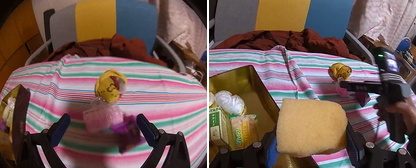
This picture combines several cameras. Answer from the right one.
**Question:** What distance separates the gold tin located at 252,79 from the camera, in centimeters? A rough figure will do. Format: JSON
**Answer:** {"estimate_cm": 27}

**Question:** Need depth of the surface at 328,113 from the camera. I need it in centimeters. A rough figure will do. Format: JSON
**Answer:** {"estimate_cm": 11}

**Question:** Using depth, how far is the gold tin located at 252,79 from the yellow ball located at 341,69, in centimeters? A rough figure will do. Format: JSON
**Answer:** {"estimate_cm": 26}

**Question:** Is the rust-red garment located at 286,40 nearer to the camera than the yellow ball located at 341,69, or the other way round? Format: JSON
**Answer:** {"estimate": "yellow ball"}

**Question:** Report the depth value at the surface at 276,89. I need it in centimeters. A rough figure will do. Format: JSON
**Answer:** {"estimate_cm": 28}

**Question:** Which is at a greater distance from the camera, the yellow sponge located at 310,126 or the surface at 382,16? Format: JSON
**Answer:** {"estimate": "surface at 382,16"}

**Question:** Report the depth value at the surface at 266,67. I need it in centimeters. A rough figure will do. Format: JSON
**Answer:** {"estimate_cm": 33}

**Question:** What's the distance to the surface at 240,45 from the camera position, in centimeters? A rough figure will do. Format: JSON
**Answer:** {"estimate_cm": 50}

